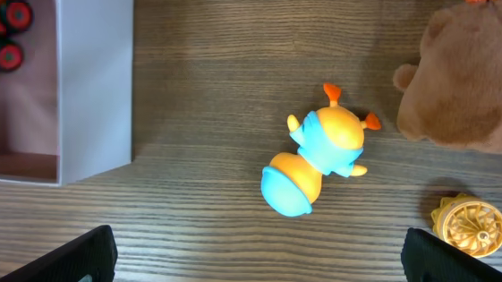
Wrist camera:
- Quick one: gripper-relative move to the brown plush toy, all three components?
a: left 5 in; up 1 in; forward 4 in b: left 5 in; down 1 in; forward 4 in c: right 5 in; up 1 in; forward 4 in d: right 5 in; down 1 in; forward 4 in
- c
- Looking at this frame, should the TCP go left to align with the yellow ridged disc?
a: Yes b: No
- b
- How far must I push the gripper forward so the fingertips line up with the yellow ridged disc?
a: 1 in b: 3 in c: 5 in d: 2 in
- c
